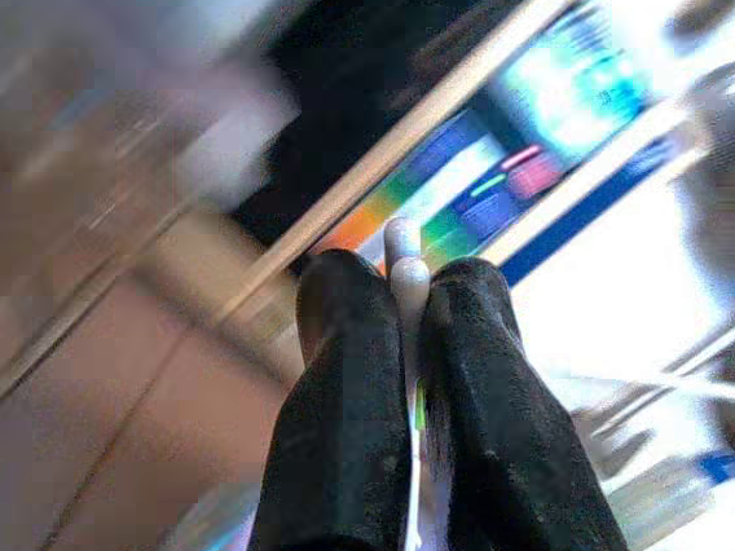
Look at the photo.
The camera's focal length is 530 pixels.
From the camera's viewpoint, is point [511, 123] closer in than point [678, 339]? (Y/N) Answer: Y.
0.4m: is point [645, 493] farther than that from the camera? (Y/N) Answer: Y.
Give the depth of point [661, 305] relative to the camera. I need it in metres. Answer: It's 0.521m away.
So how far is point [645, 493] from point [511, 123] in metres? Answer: They're about 0.490m apart.
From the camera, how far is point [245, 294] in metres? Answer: 0.306m from the camera.
